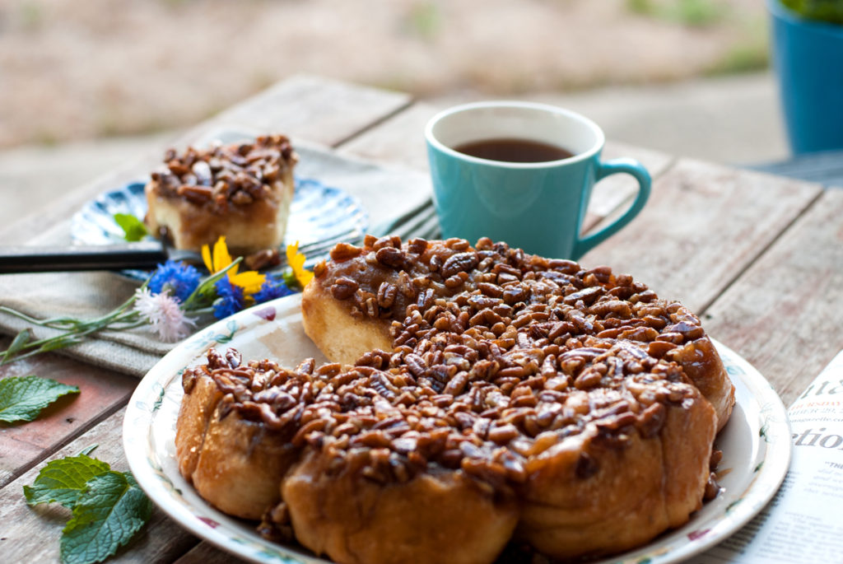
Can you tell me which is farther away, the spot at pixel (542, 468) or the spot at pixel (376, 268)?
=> the spot at pixel (376, 268)
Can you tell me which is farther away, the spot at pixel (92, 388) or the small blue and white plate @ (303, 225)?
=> the small blue and white plate @ (303, 225)
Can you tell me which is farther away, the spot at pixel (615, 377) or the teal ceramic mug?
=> the teal ceramic mug
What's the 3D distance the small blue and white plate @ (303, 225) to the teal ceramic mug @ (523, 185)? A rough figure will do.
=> approx. 14 centimetres
